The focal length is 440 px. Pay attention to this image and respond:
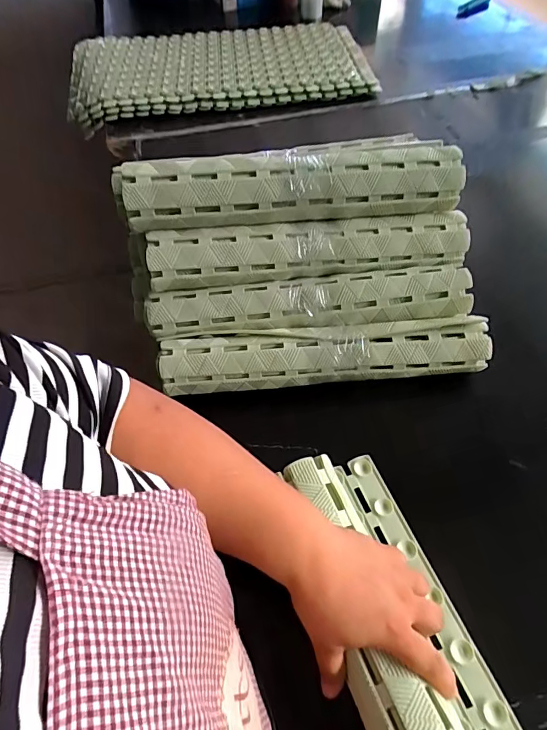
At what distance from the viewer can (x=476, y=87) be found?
0.993 metres

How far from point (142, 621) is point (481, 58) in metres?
1.463

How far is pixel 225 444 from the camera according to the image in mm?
365

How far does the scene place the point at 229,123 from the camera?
96.6cm

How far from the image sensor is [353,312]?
0.542 meters

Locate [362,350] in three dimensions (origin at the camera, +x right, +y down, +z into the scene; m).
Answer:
(0.107, -0.017, 0.528)

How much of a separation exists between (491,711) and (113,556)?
1.225 ft

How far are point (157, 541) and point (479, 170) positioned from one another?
0.930 metres

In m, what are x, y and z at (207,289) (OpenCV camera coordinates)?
(-0.082, -0.093, 0.542)

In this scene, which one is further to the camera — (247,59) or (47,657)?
(247,59)

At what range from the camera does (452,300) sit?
0.539m

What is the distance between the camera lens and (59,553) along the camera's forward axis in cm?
17.8

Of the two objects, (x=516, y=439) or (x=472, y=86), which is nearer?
(x=516, y=439)

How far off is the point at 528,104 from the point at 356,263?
0.758 metres

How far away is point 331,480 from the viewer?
0.438 metres

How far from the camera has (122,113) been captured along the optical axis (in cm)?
101.8

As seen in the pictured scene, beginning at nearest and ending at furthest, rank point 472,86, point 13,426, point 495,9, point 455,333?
point 13,426 → point 455,333 → point 472,86 → point 495,9

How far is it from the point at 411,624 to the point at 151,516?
244 mm

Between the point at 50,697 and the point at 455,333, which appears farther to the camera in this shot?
the point at 455,333

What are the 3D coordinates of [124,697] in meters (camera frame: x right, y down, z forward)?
(-0.057, 0.126, 0.167)

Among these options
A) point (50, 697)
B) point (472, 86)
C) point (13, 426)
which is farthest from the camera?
point (472, 86)

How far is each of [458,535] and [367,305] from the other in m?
0.298

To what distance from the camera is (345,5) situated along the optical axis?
53.35 inches
